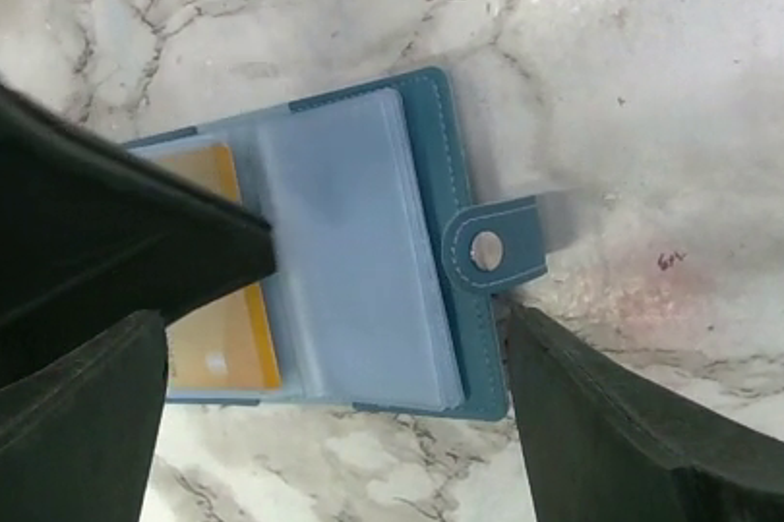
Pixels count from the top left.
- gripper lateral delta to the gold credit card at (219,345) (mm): 45 to the left
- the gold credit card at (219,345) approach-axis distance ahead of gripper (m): 0.061
